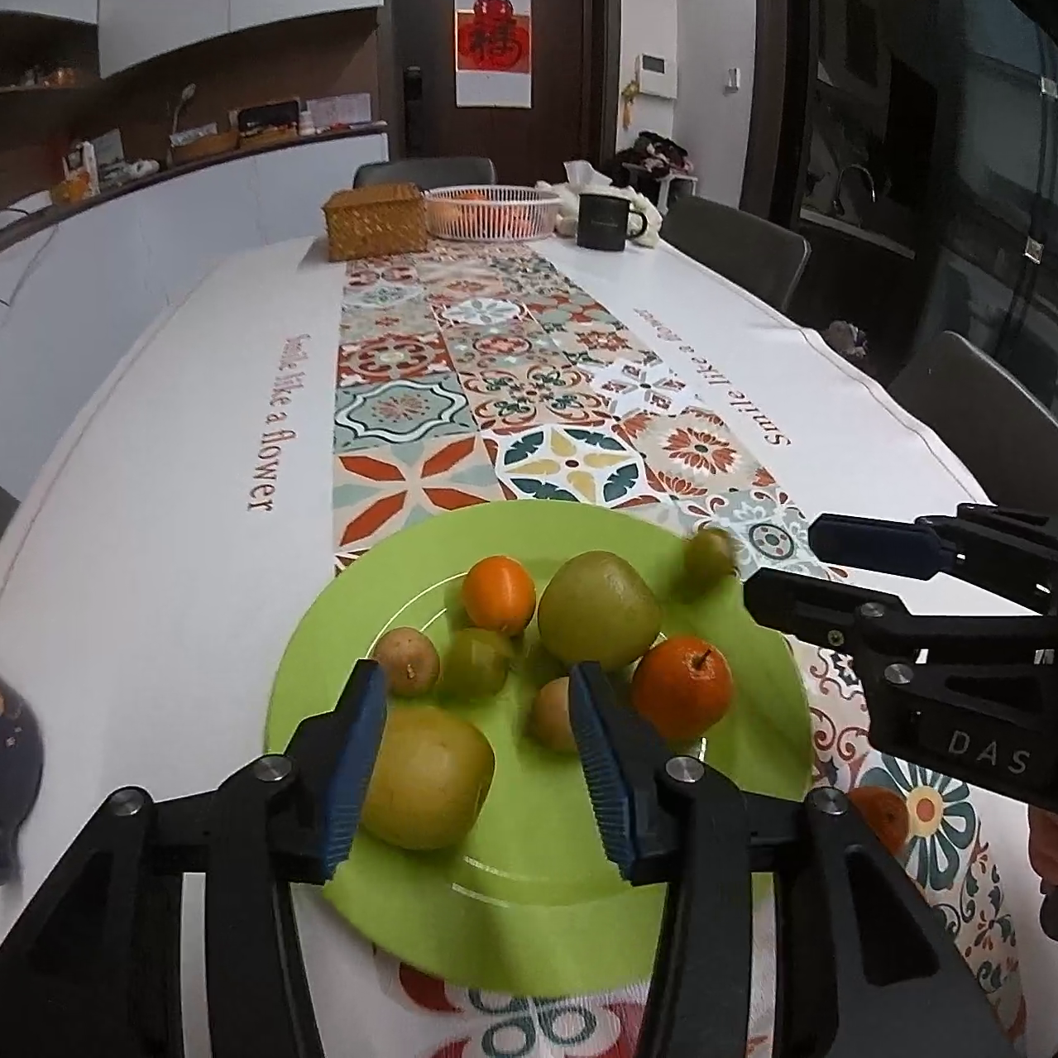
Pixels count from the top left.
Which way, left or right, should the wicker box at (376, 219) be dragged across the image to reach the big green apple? right
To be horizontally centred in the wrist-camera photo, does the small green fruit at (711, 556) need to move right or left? left
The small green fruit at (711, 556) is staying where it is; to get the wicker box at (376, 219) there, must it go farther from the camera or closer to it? closer
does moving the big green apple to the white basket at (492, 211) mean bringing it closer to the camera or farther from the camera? farther
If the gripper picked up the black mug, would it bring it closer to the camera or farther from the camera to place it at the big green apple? closer
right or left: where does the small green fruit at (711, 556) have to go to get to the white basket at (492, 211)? left
